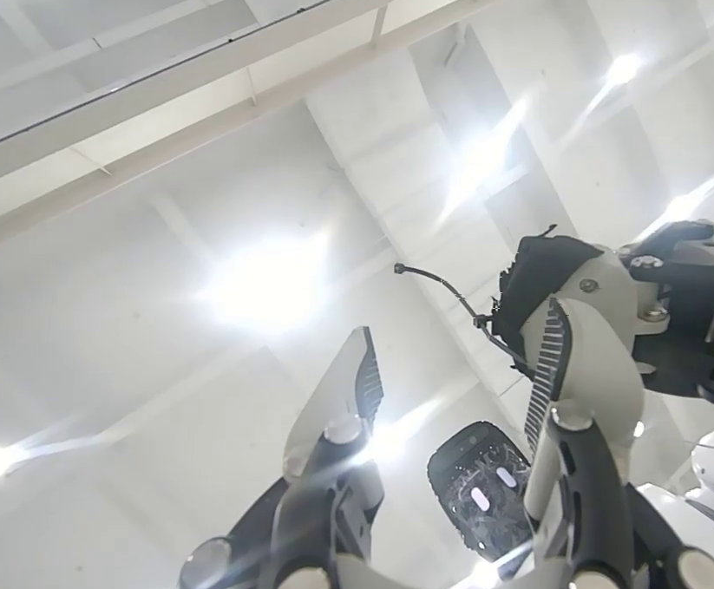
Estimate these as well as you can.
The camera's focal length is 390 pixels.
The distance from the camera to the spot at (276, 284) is 263 cm.
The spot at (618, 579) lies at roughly 5 cm from the camera.
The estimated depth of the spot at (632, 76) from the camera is 279 cm.
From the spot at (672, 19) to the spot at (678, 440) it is 376 cm.
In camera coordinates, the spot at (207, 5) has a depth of 262 cm.
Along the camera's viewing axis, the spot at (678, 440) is 300 cm out.
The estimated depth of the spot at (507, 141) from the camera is 277 cm.
